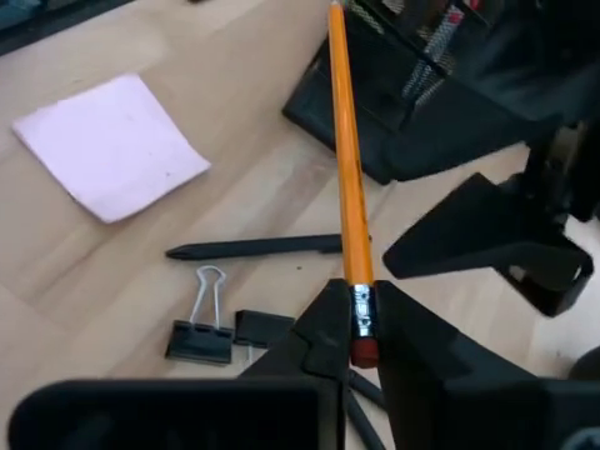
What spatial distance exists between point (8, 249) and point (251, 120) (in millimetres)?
167

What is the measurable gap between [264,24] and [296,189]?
14.9cm

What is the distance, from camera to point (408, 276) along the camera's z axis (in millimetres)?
152

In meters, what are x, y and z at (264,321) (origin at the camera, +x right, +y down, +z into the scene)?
(-0.020, 0.056, 0.237)

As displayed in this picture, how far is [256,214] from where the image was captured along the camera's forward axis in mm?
271

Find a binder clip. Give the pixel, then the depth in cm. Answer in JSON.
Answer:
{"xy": [199, 330], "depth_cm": 22.0}

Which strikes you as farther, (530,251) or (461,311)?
(461,311)

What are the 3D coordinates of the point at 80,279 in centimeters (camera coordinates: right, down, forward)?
(-11.1, 2.8, 21.1)

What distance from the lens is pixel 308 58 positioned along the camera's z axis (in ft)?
1.133

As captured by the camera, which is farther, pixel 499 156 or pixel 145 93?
pixel 499 156

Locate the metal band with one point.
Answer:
(358,306)

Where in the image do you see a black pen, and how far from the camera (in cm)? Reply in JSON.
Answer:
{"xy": [255, 246], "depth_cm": 25.5}

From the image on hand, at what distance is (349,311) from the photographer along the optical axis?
0.085 m

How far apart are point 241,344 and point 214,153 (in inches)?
4.90

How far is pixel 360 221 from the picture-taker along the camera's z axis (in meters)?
0.117

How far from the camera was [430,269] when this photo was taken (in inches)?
5.94

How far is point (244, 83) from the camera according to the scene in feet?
1.000

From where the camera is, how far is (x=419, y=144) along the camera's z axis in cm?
11.7

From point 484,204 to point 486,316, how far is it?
20.5 centimetres

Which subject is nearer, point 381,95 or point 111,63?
point 111,63
